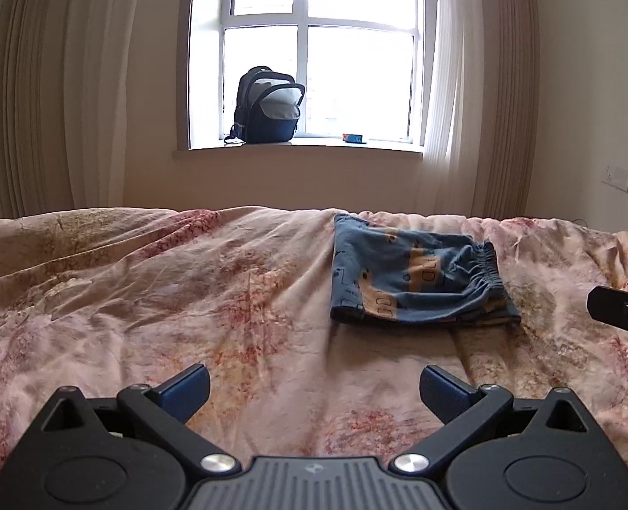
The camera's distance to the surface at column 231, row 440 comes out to twenty centimetres.
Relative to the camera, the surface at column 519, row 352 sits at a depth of twenty-nine centimetres.
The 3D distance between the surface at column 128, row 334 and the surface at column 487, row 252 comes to forty-three centimetres.
